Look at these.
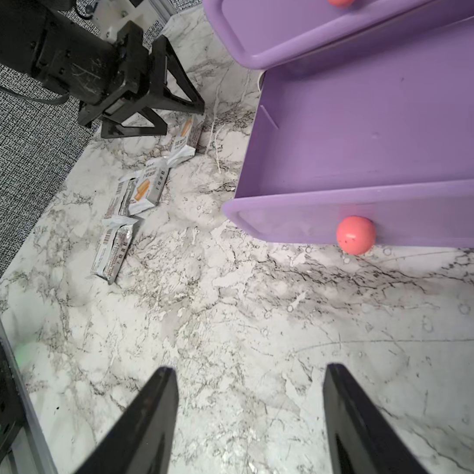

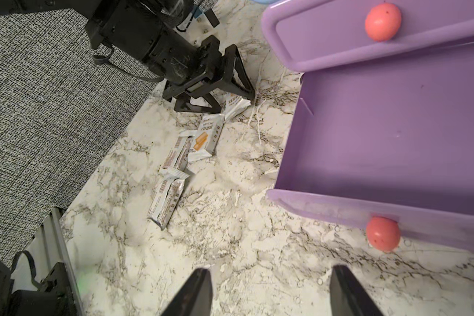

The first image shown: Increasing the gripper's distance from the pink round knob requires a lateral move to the left.
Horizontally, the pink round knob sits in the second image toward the right.
